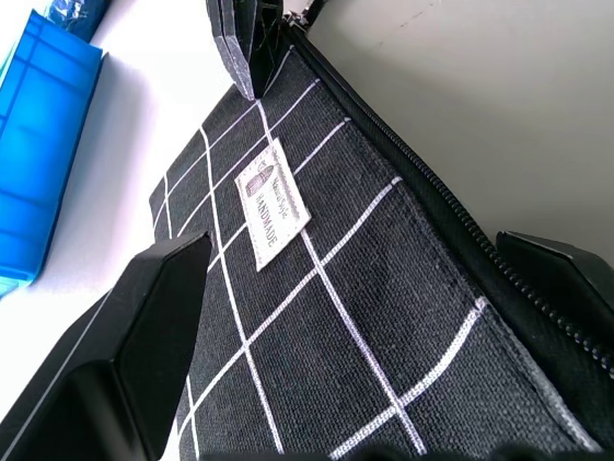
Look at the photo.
Q1. How far into the scene is point <42, 129>, counting from the camera in mm? Just the number.
A1. 457

Q2. For point <234, 337> and point <238, 78>, whose distance to the camera is larger?
A2. point <238, 78>

Q3. Estimate depth: point <95, 29>. Give it in mm. Just the number.
A3. 612

Q4. I need to know if point <386, 154> is closer than 200 millimeters to the camera.
A4. Yep.

Q5. In this picture, how far from the camera is point <84, 32> in mm? Just the number.
A5. 607

